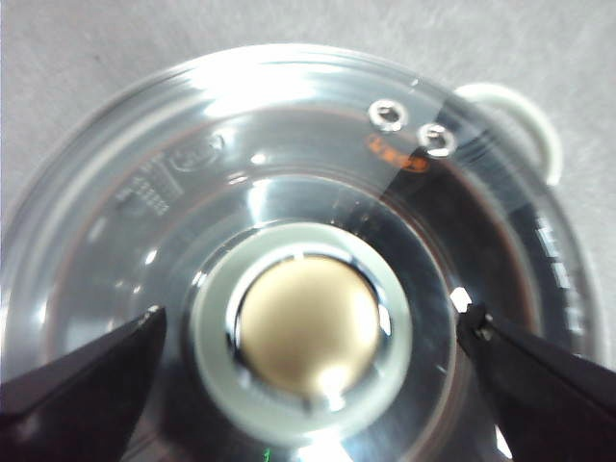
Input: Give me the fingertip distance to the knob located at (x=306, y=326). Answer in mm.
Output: 9 mm
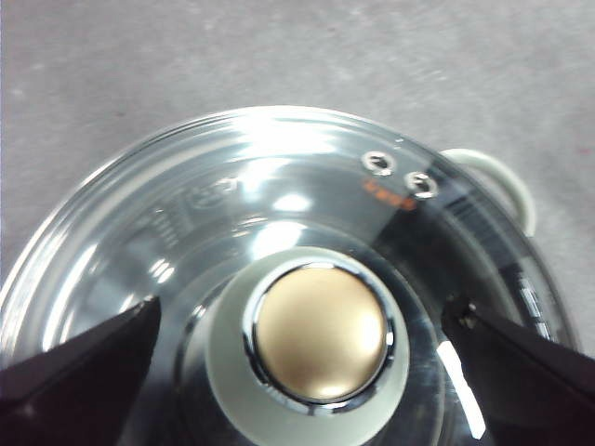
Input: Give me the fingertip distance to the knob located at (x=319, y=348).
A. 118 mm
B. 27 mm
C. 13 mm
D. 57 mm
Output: C. 13 mm
